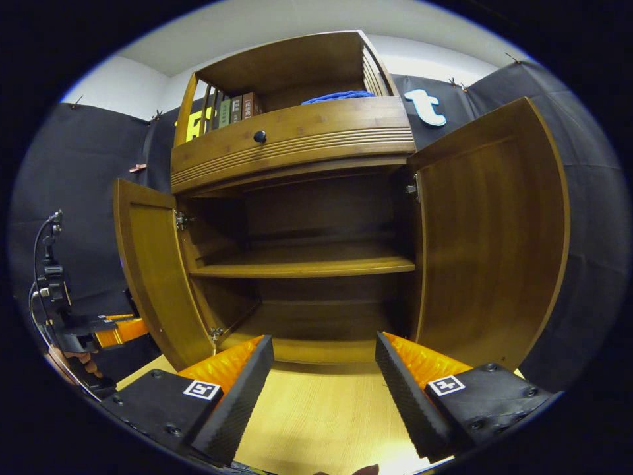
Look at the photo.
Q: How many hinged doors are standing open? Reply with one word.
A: Two
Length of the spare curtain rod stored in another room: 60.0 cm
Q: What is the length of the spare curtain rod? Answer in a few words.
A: 60.0 cm
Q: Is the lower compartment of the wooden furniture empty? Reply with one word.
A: Yes
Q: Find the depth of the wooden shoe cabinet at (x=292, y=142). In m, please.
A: 0.346 meters
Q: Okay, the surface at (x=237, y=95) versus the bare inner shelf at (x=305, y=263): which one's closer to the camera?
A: the bare inner shelf at (x=305, y=263)
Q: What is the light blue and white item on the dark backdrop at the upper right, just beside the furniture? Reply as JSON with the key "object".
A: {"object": "letter t"}
